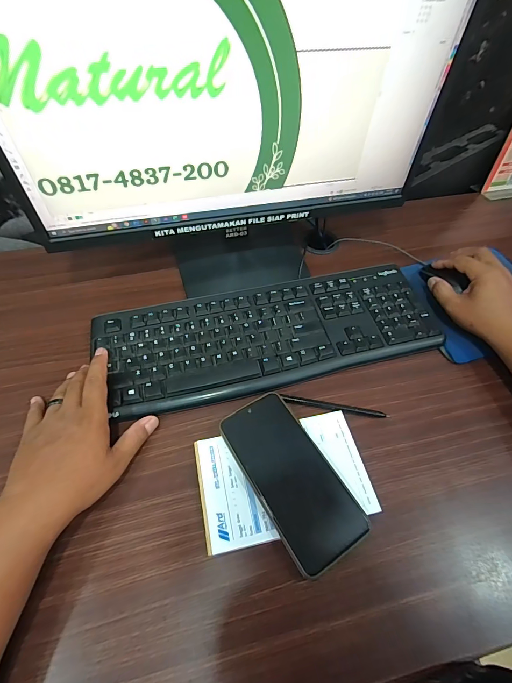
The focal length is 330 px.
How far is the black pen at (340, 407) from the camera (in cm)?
38.6
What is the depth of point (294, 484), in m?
0.327
